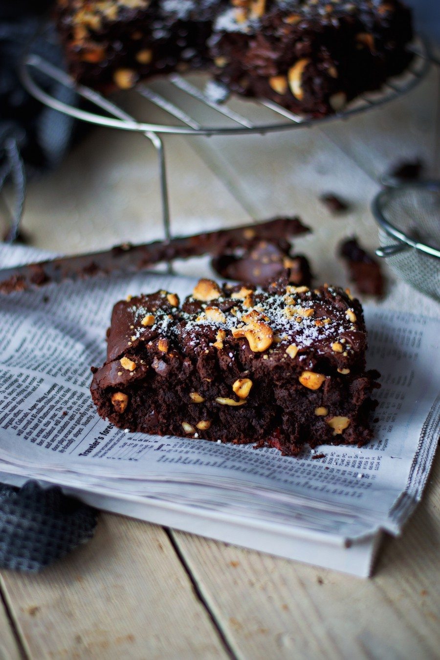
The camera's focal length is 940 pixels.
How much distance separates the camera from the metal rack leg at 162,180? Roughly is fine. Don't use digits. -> Forty-three centimetres
